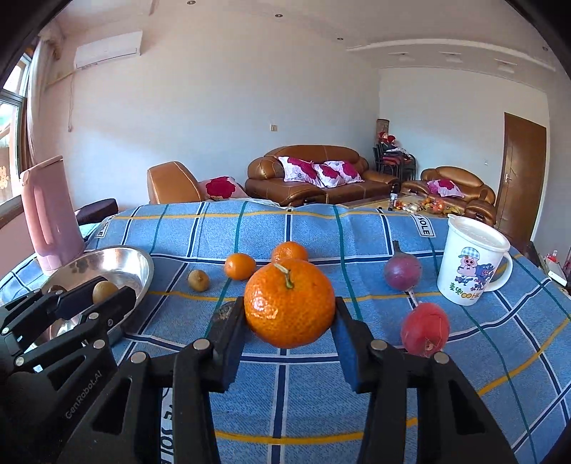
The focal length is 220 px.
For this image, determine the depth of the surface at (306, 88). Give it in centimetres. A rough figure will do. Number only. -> 260
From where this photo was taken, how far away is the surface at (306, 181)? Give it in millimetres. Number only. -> 2294
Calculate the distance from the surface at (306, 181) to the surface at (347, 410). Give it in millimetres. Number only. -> 2322
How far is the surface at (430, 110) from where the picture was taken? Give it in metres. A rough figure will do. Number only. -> 2.77
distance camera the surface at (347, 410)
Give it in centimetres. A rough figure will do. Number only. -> 13
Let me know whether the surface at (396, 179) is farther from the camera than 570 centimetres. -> no
